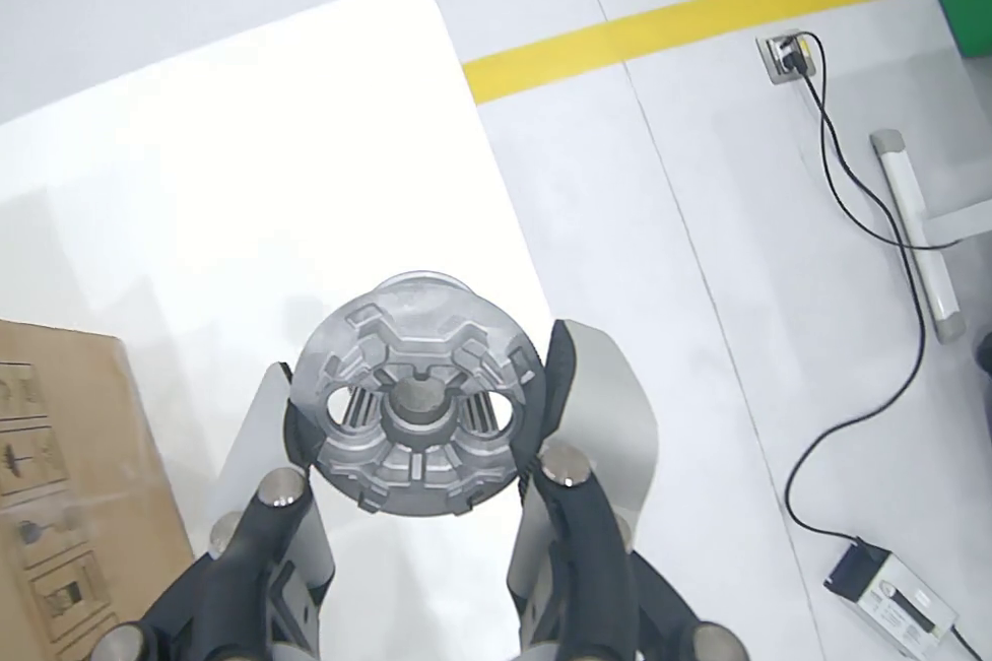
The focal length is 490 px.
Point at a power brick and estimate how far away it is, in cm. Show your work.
Location: (896, 600)
Opposite edges: (842, 555), (941, 642)
Apparent size = √((941 − 842)² + (642 − 555)²) = 132 px
Actual size ≈ 25.0 cm
Depth = focal length × actual size ÷ apparent size = 490 × 25.0 ÷ 132 = 92.8 cm
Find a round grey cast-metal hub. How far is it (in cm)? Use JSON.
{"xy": [418, 413], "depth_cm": 11.4}
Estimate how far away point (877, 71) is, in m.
1.047
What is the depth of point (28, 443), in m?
0.246
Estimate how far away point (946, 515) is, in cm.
95.0
